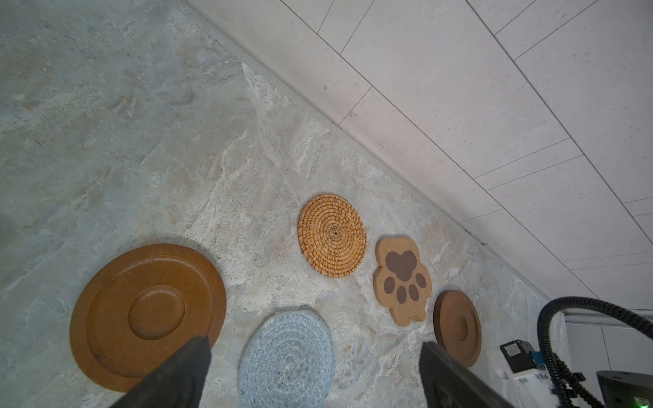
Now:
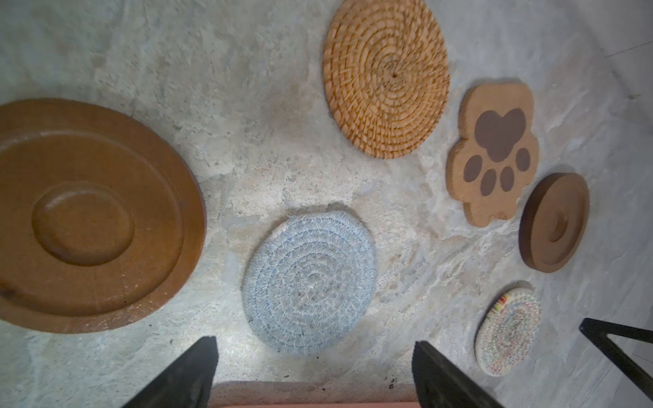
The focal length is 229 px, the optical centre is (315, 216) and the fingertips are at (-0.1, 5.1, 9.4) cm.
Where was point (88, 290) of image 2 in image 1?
[144, 358]
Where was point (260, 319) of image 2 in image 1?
[249, 394]
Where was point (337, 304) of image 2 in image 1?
[306, 385]
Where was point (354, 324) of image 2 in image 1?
[319, 406]
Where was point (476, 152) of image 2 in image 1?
[389, 275]
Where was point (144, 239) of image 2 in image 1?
[187, 323]
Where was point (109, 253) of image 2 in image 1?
[162, 332]
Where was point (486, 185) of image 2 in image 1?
[400, 296]
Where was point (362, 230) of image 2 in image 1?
[321, 323]
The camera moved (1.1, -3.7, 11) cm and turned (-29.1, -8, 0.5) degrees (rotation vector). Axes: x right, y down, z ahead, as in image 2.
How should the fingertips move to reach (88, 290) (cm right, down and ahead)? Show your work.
Match in image 1: (144, 358)
Lens distortion: small
With the camera's turn undone = (144, 358) rotated by (29.1, 8, -0.5) degrees = (210, 223)
Disparity in x = 210 - 88 = 122 px
Pixels from centre = 210 - 315 = -105 px
Depth = (focal length · move right - pixels from centre · move ahead) / disparity = (229 · 1.1 - (-105) · 11) / 122 = (251.9 - (-1155)) / 122 = 1406.9 / 122 = 11.5 cm
Right of the camera ≈ -11.4 cm
Down from the camera ≈ 3.5 cm
From the fingertips = (right, down, depth) - fingertips = (-11.4, 3.5, 11.5) - (-0.1, 5.1, 9.4) = (-11.3, -1.6, 2.1) cm
Between the fingers? no
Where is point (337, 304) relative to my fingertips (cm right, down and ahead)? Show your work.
Match in image 1: (306, 385)
Lens distortion: small, but non-square pixels can throw off triangulation
Depth ≈ 18.0 cm
Right of the camera ≈ 1.8 cm
Down from the camera ≈ 6.4 cm
From the fingertips = (right, down, depth) - fingertips = (1.8, 6.4, 18.0) - (-0.1, 5.1, 9.4) = (1.9, 1.3, 8.6) cm
Between the fingers? no
